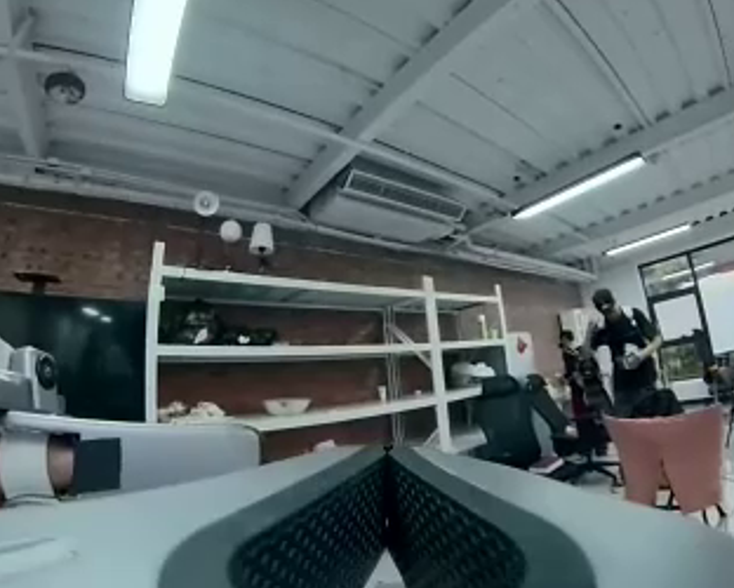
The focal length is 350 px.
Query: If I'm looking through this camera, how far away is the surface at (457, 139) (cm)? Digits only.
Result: 250.7
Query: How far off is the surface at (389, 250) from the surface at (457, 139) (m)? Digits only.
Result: 1.396
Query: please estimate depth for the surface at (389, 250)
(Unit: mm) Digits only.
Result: 3609
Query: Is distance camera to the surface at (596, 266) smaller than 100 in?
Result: nope
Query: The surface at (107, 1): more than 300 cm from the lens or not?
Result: nope
